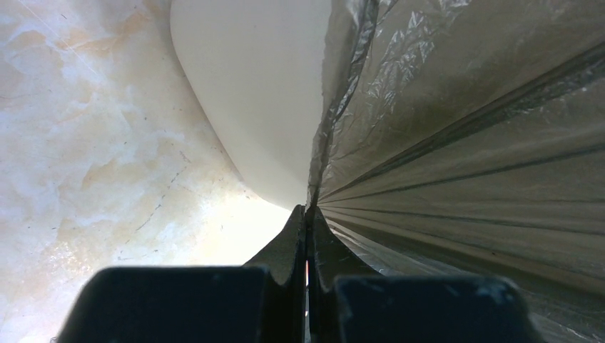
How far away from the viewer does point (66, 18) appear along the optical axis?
0.500 feet

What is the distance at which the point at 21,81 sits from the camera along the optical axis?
0.471 ft

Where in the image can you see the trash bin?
[250, 93]

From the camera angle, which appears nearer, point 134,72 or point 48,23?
point 48,23

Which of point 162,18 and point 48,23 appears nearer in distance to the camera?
point 48,23

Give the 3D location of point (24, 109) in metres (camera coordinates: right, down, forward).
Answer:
(-0.135, -0.030, 0.146)

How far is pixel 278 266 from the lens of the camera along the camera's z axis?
3.04 inches

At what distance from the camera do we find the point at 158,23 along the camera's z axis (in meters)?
0.182

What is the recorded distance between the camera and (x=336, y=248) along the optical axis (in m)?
0.092

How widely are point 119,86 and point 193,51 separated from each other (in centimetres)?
4.6

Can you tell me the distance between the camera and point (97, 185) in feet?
0.560

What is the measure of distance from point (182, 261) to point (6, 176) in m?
0.107

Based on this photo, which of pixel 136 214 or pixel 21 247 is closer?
pixel 21 247

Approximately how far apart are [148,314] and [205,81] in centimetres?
17.9

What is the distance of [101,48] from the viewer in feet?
0.539

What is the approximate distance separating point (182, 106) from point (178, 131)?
0.016 metres

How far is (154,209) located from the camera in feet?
0.639

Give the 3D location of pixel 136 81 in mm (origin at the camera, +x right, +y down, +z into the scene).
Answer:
(-100, -53, 178)
